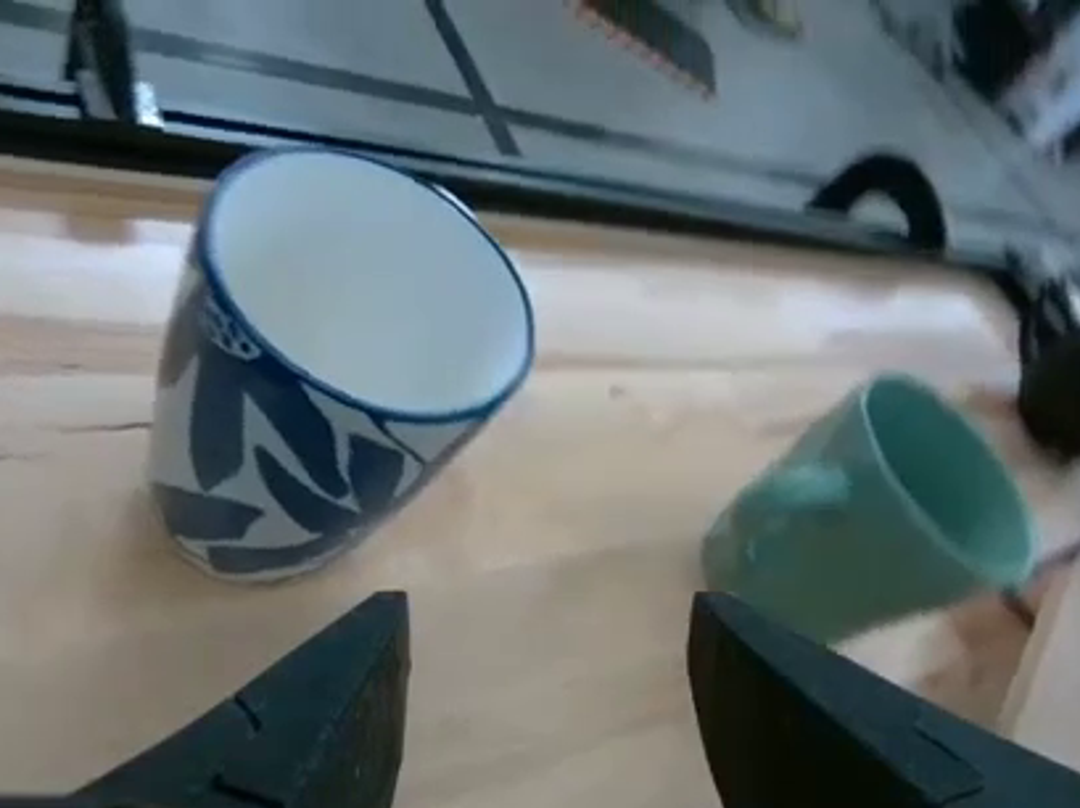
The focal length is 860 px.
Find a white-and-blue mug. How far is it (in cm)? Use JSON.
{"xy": [347, 347], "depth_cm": 25.4}
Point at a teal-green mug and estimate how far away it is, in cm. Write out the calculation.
Location: (875, 529)
Opposite edges: (789, 450), (935, 607)
Span in the image = sqrt((935 - 789)^2 + (607 - 450)^2) = 214 px
Actual span ≈ 7.7 cm
Distance = focal length * actual span / span in the image = 860 * 7.7 / 214 = 30.9 cm
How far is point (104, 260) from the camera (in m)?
0.297
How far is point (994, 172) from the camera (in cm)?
441.4
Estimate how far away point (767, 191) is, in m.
2.924
